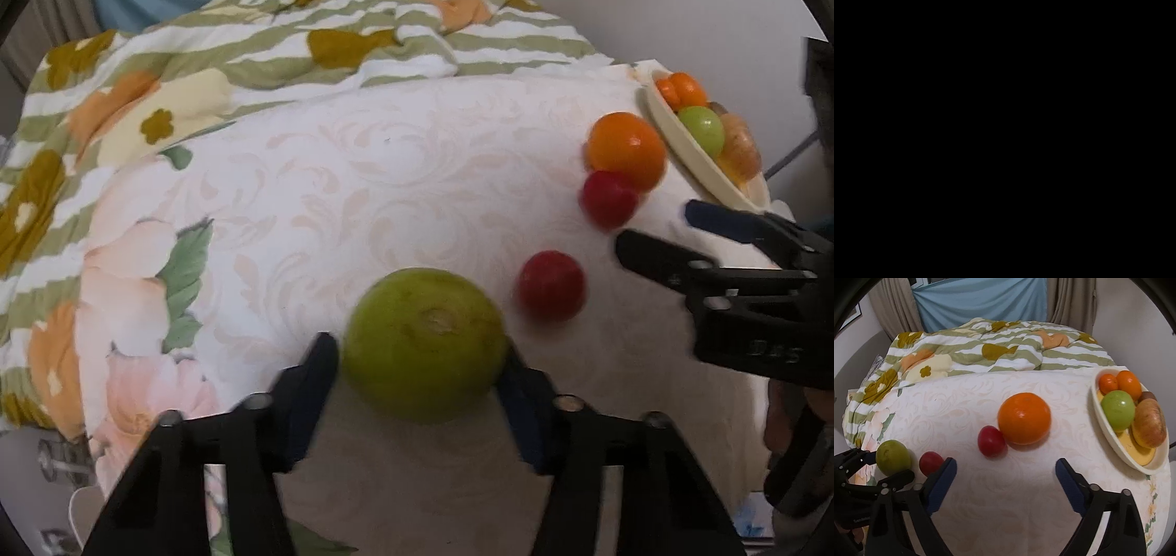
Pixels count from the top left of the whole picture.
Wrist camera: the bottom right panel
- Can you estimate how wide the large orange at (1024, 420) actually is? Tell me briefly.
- Around 54 millimetres, I'd say.
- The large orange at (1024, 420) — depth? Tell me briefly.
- Looks like 122 millimetres.
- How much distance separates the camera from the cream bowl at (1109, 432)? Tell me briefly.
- Looks like 110 millimetres.
